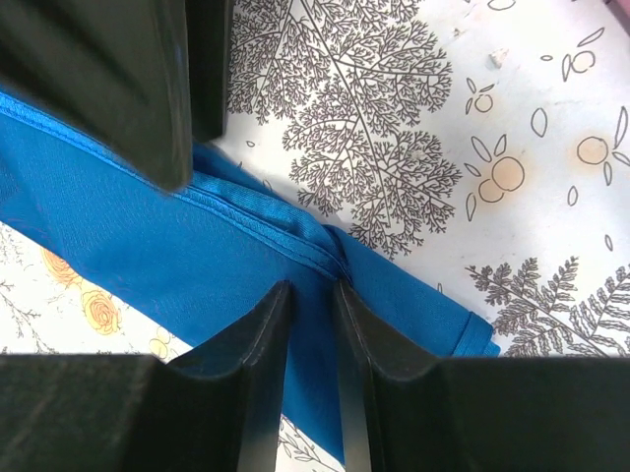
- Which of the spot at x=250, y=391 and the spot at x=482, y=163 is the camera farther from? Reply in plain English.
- Looking at the spot at x=250, y=391 and the spot at x=482, y=163, the one further back is the spot at x=482, y=163.
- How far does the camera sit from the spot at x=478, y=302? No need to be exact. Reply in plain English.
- The distance between the camera and the spot at x=478, y=302 comes out to 5 inches.
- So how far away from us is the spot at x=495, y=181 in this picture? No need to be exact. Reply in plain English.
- The distance between the lens and the spot at x=495, y=181 is 5 inches.
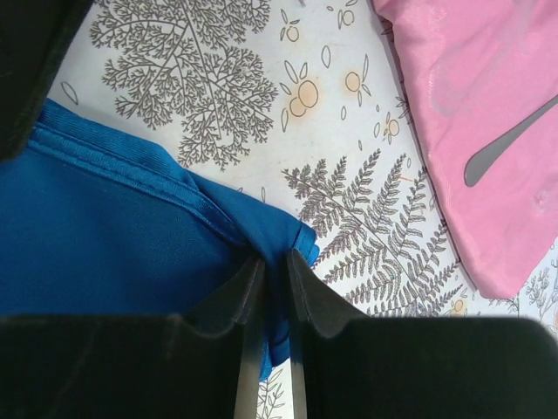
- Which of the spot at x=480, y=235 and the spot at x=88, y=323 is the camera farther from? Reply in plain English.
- Looking at the spot at x=480, y=235 and the spot at x=88, y=323, the one further back is the spot at x=480, y=235.
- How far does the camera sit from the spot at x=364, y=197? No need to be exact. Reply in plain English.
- The distance between the camera and the spot at x=364, y=197 comes out to 7 inches.
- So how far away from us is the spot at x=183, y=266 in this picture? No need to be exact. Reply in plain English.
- The distance between the lens and the spot at x=183, y=266 is 5 inches.
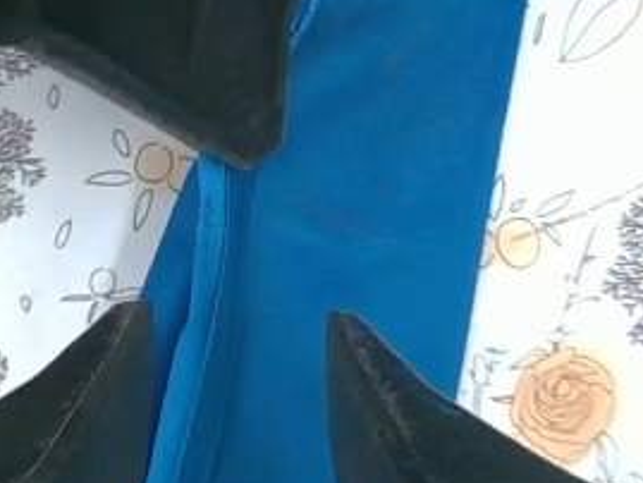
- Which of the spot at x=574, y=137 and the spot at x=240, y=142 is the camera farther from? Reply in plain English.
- Looking at the spot at x=574, y=137 and the spot at x=240, y=142, the one further back is the spot at x=574, y=137.
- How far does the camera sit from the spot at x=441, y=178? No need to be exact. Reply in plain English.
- The distance between the camera and the spot at x=441, y=178 comes out to 9 inches.
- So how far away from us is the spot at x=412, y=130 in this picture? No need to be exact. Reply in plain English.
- The distance between the lens and the spot at x=412, y=130 is 9 inches.
